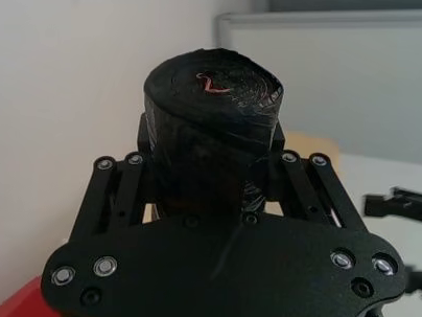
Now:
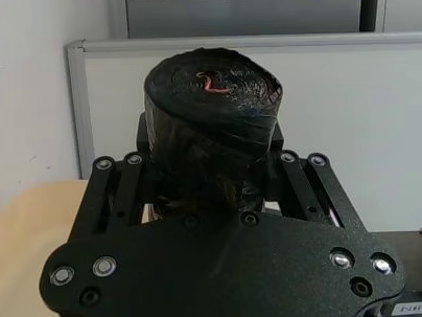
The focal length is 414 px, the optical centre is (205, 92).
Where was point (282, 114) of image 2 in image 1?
[421, 89]
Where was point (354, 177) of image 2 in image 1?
out of view
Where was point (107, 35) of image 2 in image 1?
[250, 10]
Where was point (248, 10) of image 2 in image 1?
out of view
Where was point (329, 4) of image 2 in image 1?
out of view
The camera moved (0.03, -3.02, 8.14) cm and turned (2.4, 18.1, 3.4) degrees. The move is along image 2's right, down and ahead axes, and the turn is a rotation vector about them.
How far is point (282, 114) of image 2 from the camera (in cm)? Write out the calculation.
In image 1: (421, 89)
Lens distortion: small
Without the rotation = (421, 89) rotated by (-2.4, -18.1, -3.4) degrees = (274, 98)
Parallax in y = 98 - 114 = -16 px
Pixels from centre = 98 - 92 = 6 px
Depth = (focal length * move down - pixels from centre * move ahead) / parallax = (414 * (-3.02) - 6 * 8.14) / (-16) = (-1250.28 - 48.84) / (-16) = -1299.12 / (-16) = 81.2 cm
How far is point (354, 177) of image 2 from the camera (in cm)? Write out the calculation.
In image 1: out of view, so can't triangulate
Depth ≈ 85.7 cm
